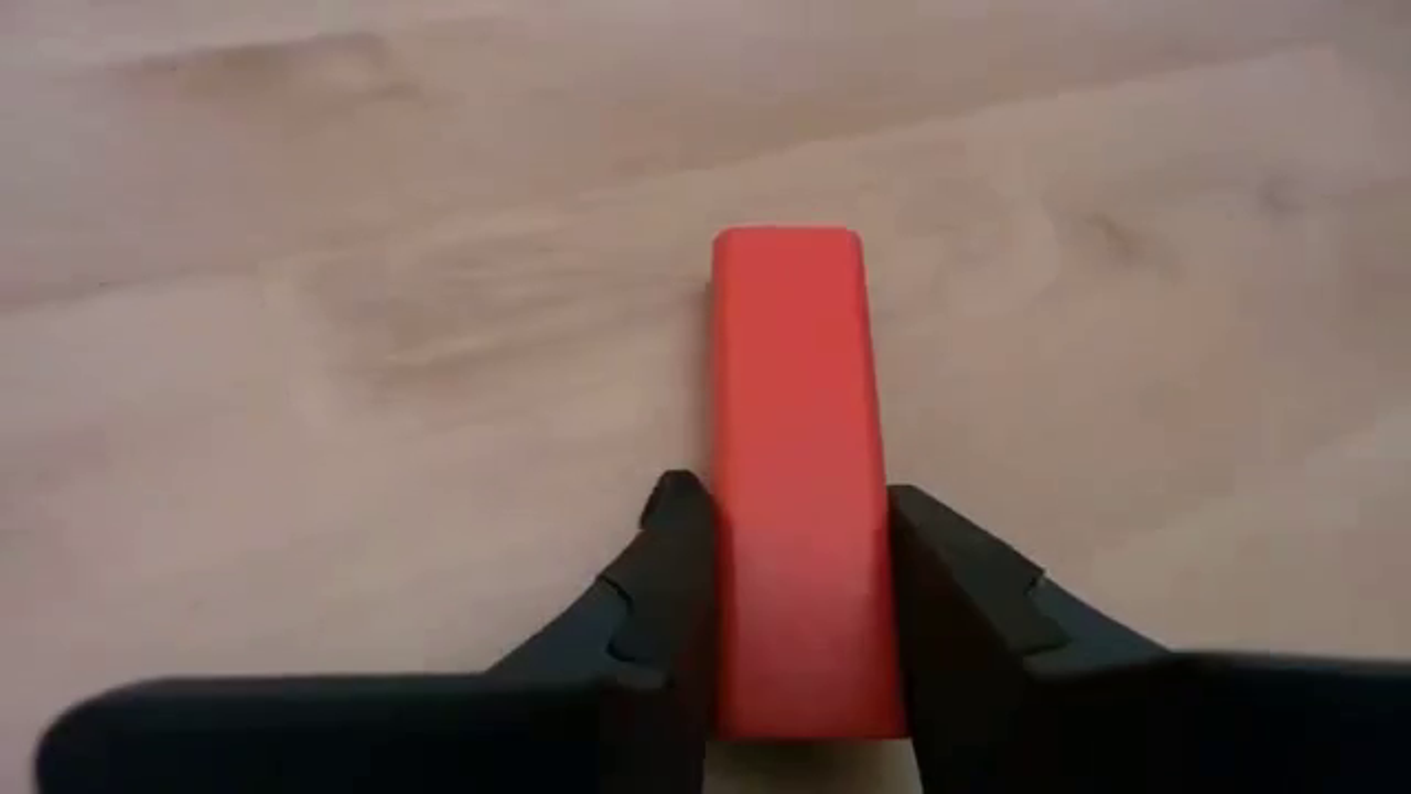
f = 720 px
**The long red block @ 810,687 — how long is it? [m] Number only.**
0.071

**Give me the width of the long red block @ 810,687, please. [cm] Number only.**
2.2

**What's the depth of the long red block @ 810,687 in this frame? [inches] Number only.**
3.4

